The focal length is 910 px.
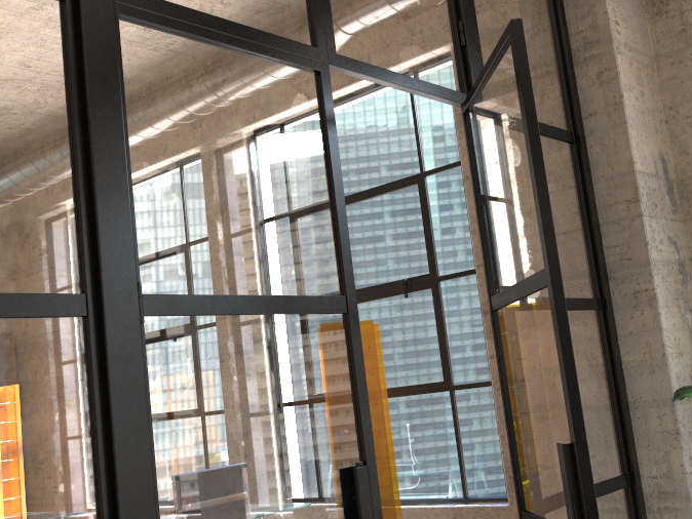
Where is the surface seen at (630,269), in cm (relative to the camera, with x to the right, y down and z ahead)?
(124, 4, 394)

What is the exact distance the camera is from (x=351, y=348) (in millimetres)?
2682

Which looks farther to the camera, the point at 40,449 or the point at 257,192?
the point at 257,192

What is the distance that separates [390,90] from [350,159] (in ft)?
1.66

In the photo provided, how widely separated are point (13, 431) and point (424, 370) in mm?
3606

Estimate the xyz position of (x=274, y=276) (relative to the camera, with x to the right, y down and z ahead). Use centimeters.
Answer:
(-20, 5, 251)

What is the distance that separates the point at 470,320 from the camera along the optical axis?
508 centimetres

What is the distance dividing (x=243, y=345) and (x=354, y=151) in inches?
136

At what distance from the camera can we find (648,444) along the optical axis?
152 inches

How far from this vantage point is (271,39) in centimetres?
267

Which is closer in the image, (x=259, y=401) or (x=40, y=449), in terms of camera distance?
(x=40, y=449)

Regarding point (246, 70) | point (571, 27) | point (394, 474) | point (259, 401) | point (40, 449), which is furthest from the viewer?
point (394, 474)

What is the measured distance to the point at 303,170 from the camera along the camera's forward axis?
2.68 metres

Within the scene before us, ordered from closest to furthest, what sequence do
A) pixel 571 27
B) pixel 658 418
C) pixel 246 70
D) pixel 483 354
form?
pixel 246 70 → pixel 658 418 → pixel 571 27 → pixel 483 354

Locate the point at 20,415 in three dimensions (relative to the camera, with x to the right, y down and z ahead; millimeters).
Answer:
(-671, 322, 1887)

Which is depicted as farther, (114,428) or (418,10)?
(418,10)

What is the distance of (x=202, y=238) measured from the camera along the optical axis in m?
2.34

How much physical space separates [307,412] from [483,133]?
124cm

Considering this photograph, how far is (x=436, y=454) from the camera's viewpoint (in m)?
5.20

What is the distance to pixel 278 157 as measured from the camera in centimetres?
261

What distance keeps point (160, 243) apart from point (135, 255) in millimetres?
117

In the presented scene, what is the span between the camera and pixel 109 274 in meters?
2.07

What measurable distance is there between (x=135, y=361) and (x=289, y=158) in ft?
2.74
